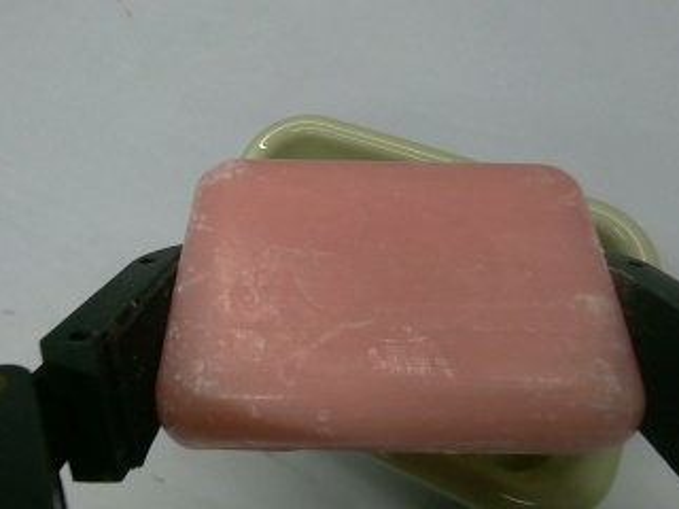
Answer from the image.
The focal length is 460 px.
Question: I'd like to know the width of the pink soap bar at (397, 323). (in centimeters) A rough figure will do. Answer in JSON.
Answer: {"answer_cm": 5}

Question: how long the pink soap bar at (397, 323) in real life
(in centimeters) A rough figure will do. Answer in JSON.
Answer: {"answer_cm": 7}

Question: Tell me how far into the scene the pink soap bar at (397, 323) sits, measured from the camera. (in centimeters) A rough figure will do. Answer in JSON.
Answer: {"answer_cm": 7}

